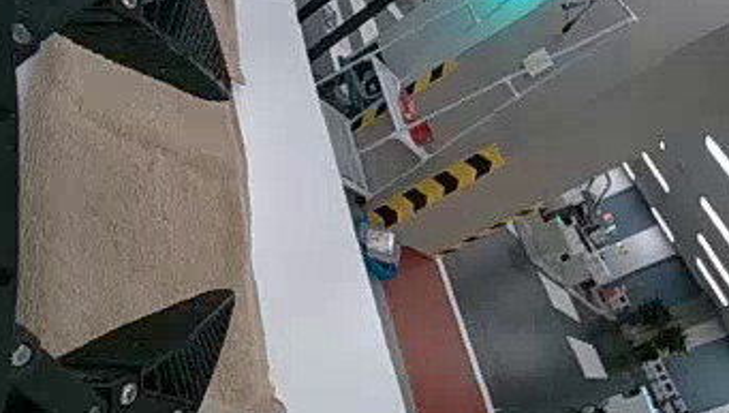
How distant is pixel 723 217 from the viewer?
21.215 feet

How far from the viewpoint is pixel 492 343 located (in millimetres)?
3424

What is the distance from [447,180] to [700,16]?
4.336 ft

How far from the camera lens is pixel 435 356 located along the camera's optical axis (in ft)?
8.36

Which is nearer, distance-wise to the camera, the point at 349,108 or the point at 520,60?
the point at 520,60

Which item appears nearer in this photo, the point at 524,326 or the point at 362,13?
the point at 362,13

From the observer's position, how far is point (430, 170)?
2.38m

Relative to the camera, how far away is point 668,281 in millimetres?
12022

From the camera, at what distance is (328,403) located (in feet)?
1.25

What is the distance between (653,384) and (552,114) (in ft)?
41.93

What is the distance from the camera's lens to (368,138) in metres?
2.69

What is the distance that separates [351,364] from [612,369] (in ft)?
29.78

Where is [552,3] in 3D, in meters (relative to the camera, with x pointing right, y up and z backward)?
(0.964, 1.042, -2.262)

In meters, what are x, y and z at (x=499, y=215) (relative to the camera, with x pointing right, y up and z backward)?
(0.820, -0.052, -2.762)

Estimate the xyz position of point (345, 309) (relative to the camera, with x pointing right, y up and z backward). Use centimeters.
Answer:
(-1.8, -10.1, -46.6)

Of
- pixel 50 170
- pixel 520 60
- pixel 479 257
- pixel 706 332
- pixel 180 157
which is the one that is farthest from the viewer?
pixel 706 332

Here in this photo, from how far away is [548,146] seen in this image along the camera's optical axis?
2239 mm

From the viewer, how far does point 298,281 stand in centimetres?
42.8

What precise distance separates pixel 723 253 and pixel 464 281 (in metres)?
6.81

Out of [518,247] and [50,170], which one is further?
[518,247]

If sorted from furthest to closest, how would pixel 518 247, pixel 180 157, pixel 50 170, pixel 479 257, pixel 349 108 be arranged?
pixel 518 247 > pixel 479 257 > pixel 349 108 > pixel 180 157 > pixel 50 170

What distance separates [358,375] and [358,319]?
0.195ft

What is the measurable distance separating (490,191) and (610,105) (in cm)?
74.0
